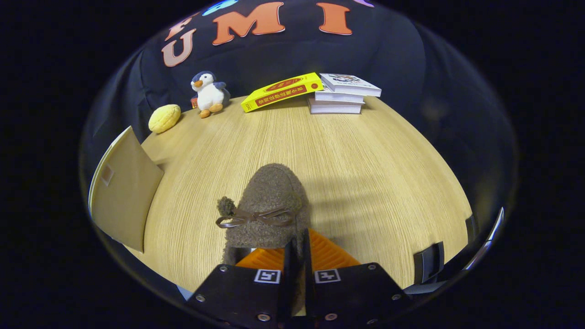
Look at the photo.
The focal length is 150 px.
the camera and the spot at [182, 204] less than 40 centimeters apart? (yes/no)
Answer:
Yes.
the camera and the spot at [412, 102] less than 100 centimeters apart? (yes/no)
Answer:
Yes.
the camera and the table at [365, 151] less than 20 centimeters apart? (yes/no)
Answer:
No.
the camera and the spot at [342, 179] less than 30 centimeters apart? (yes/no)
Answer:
Yes.
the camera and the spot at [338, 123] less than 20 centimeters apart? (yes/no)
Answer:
No.
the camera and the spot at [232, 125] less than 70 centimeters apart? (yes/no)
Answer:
Yes.
